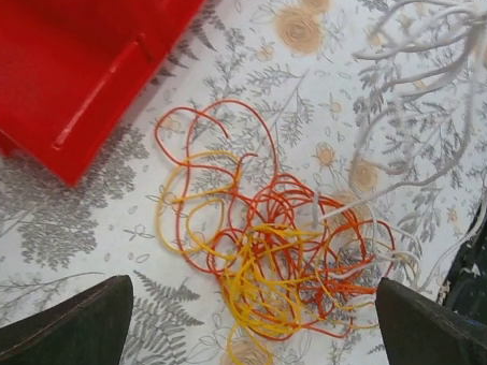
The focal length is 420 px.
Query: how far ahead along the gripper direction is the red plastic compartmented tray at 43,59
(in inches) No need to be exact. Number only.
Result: 8
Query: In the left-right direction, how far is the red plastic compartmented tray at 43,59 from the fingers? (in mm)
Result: 153 to the left
